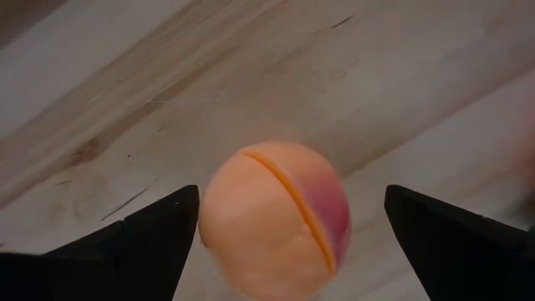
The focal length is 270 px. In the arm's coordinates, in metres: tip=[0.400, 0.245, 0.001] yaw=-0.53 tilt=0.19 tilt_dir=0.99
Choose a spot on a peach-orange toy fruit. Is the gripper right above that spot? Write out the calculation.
Peach-orange toy fruit: pixel (276, 220)
Going straight down, the gripper lands at: (294, 200)
Offset right in the picture ≈ -0.007 m
Offset up in the picture ≈ -0.003 m
Picture right, in the arm's axes = (cos(yaw), sin(yaw)) = (cos(-0.53), sin(-0.53)) = (0.863, -0.506)
Picture up, in the arm's axes = (-sin(yaw), cos(yaw)) = (0.506, 0.863)
Move = offset right × picture right + offset up × picture up = -0.007 × (0.863, -0.506) + (-0.003) × (0.506, 0.863) = (-0.008, 0.001) m
Goal = tip + move = (0.400, 0.245) + (-0.008, 0.001) = (0.392, 0.246) m
Distance to move = √((-0.008)² + 0.001²) = 0.008 m
Lined up (within 0.02 m)? 0.008 < 0.02, so yes
